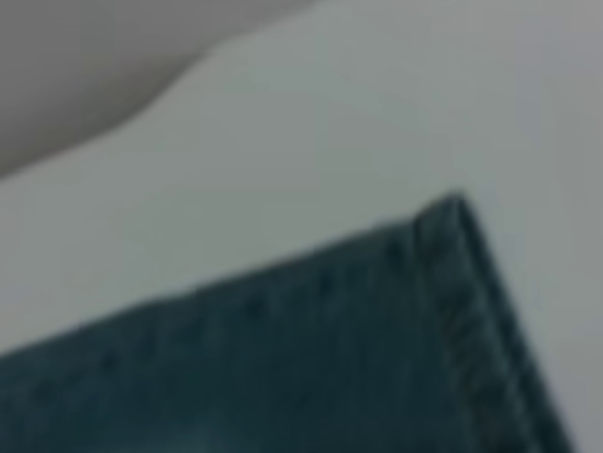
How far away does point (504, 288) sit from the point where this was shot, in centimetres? About 34.0 centimetres
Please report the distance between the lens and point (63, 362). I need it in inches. About 16.6 inches
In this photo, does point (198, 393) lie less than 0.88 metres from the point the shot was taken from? Yes
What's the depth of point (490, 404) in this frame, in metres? About 0.319 metres
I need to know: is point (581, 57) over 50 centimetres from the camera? No
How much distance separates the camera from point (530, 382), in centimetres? About 31.7 centimetres
